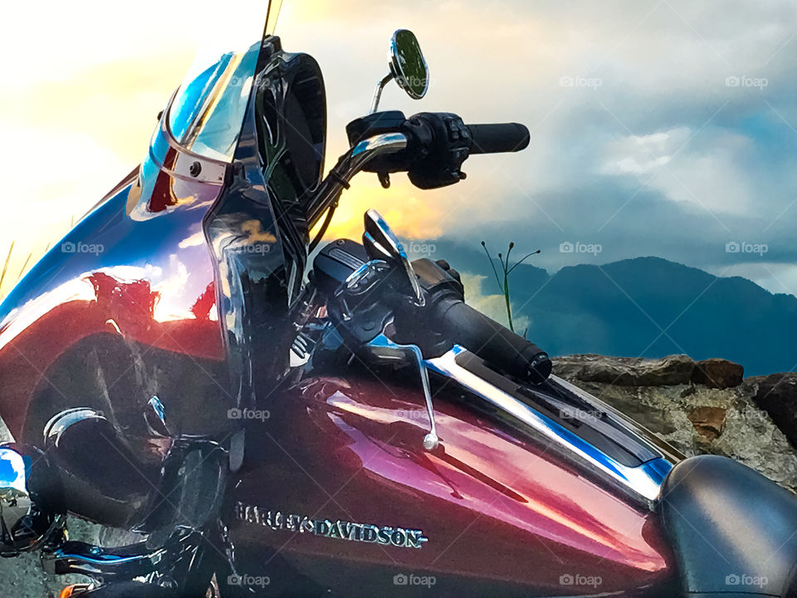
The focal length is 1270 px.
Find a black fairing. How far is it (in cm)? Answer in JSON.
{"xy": [266, 216], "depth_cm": 132.5}
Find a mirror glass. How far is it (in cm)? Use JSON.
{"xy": [408, 64], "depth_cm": 143.6}
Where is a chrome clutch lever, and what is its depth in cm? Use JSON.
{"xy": [416, 355], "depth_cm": 132.5}
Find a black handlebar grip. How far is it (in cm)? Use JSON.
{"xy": [491, 340], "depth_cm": 132.4}
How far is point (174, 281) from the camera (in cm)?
128.3
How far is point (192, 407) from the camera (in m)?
1.280
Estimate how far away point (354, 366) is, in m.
1.355
